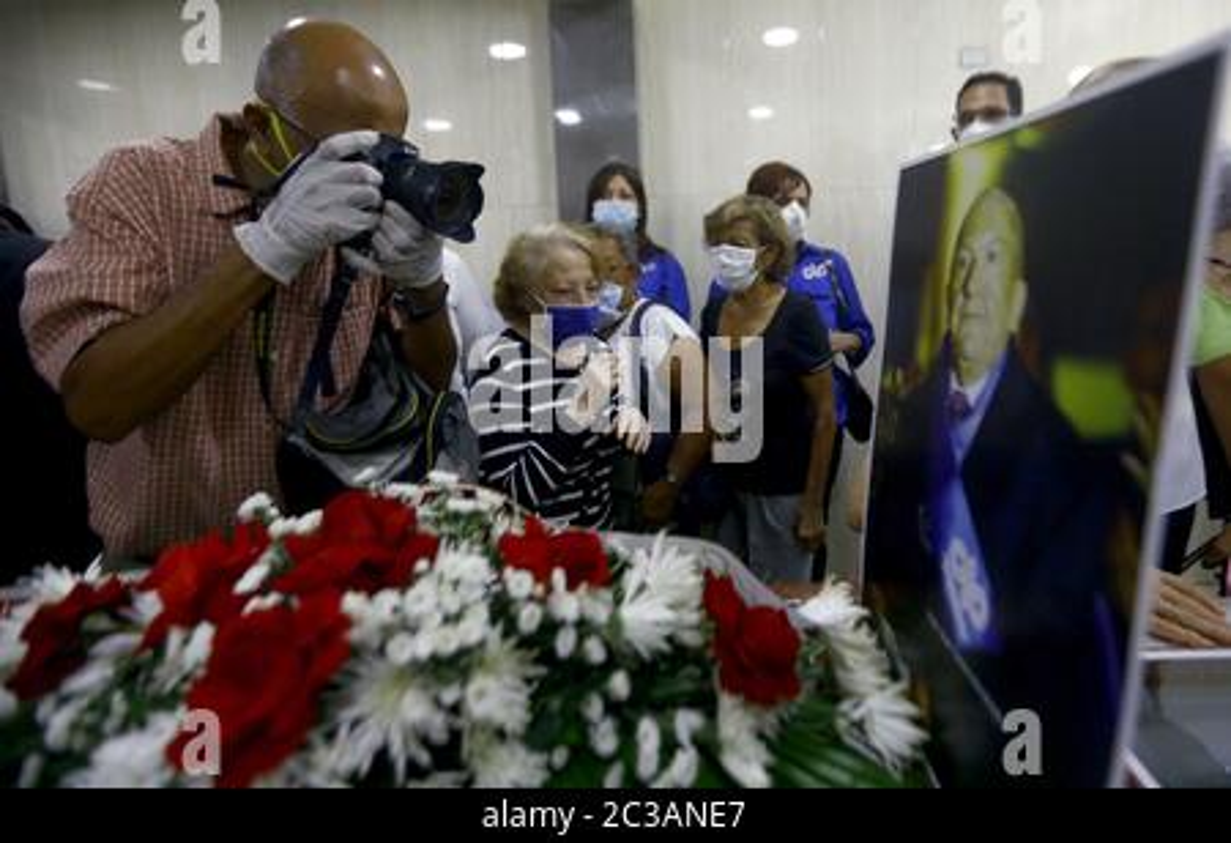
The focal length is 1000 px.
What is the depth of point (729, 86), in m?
3.741
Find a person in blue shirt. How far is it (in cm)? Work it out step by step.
Position in the image: (819, 288)
Endpoints: (781, 162), (819, 567)
Span in the image = √((819 − 781)² + (567 − 162)²) = 407 px
Physical span ≈ 125.2 cm
Depth = focal length × physical span / span in the image = 1000 × 125.2 / 407 = 307.6 cm
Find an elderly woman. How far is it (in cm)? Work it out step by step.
Position in the image: (770, 392)
Endpoints: (750, 198), (791, 581)
Span in the image = √((791 − 750)² + (581 − 198)²) = 385 px
Physical span ≈ 95.3 cm
Depth = focal length × physical span / span in the image = 1000 × 95.3 / 385 = 247.5 cm
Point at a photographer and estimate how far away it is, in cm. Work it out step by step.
Position in the image: (231, 280)
Endpoints: (94, 526), (378, 50)
Span in the image = √((378 − 94)² + (526 − 50)²) = 554 px
Physical span ≈ 66.4 cm
Depth = focal length × physical span / span in the image = 1000 × 66.4 / 554 = 119.9 cm
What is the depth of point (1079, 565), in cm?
64.1
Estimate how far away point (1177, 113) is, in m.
0.579
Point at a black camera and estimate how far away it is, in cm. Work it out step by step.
Position in the image: (430, 187)
Endpoints: (373, 149), (477, 217)
Span in the image = √((477 − 373)² + (217 − 149)²) = 124 px
Physical span ≈ 14.7 cm
Depth = focal length × physical span / span in the image = 1000 × 14.7 / 124 = 118.5 cm
